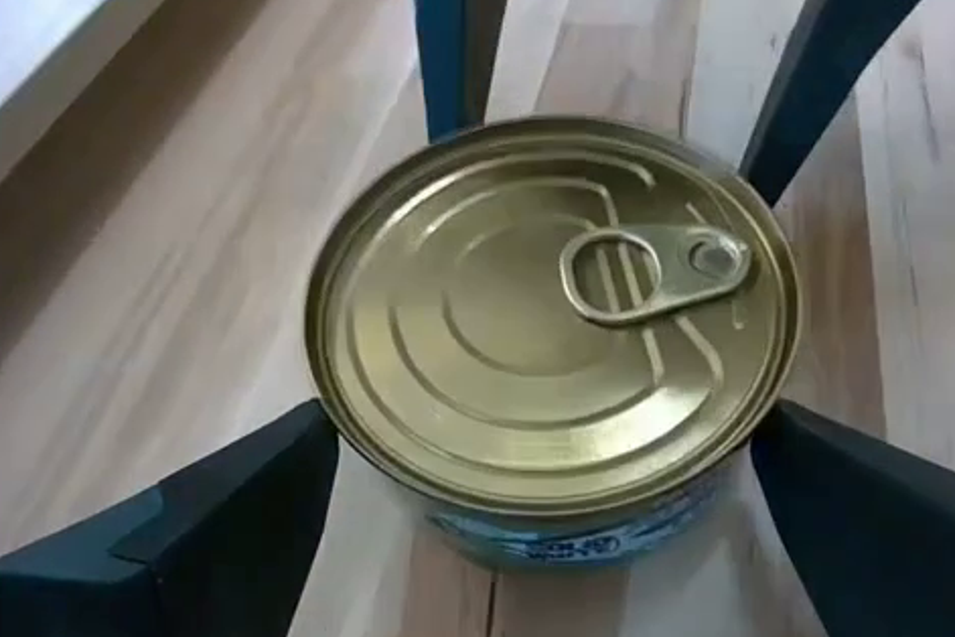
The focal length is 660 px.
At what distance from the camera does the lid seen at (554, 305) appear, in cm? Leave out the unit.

9.5

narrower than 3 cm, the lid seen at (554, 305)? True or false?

false

